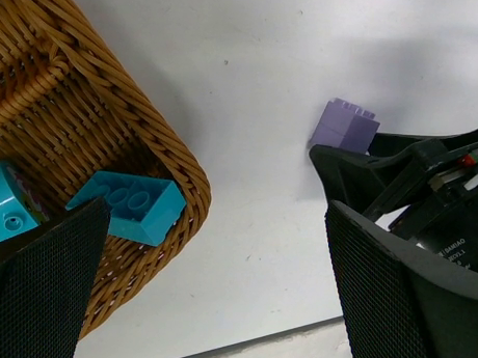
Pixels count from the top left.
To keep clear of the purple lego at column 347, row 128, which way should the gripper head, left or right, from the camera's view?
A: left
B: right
A

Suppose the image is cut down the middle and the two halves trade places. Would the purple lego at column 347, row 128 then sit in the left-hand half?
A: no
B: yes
B

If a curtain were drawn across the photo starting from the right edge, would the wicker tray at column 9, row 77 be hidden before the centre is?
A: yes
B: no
B

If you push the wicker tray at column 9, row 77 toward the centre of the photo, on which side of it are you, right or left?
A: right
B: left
B

